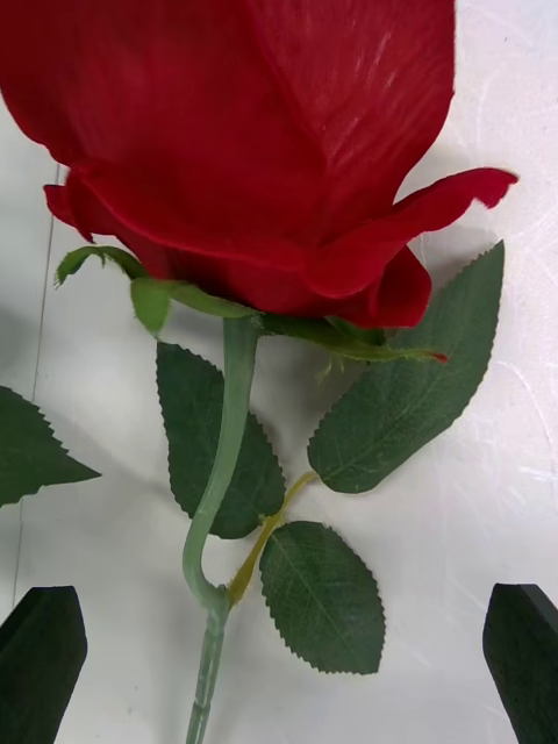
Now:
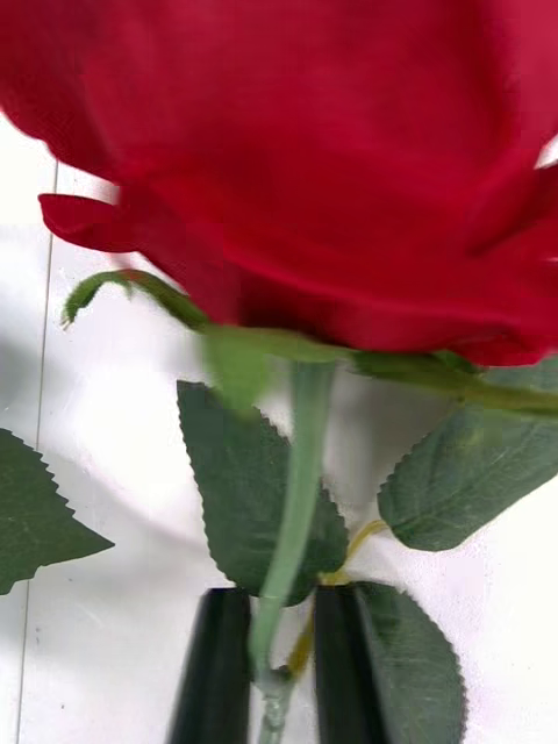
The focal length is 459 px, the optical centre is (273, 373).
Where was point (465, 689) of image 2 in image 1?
[383, 609]
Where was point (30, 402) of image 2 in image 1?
[29, 365]
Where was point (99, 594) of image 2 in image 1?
[83, 532]
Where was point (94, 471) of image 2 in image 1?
[83, 425]
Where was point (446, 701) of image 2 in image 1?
[369, 616]
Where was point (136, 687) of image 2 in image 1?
[113, 612]
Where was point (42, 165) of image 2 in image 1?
[46, 163]
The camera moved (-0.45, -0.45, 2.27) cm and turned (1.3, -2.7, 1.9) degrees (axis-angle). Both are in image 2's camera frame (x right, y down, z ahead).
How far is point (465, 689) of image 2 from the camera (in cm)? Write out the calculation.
In image 1: (383, 609)
Lens distortion: too large to triangulate
Estimated depth ~ 11.0 cm
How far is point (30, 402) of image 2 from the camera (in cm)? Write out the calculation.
In image 1: (29, 365)
Lens distortion: small
Without the rotation = (29, 365) rotated by (-1.3, 2.7, -1.9) degrees = (56, 383)
Parallax in x = 56 - 30 = 26 px
Pixels from centre = 56 - 273 = -217 px
Depth = (focal length * move right - pixels from centre * move ahead) / parallax = (459 * (-0.45) - (-217) * 2.27) / 26 = (-206.55 - (-492.59)) / 26 = 286.04 / 26 = 11.0 cm
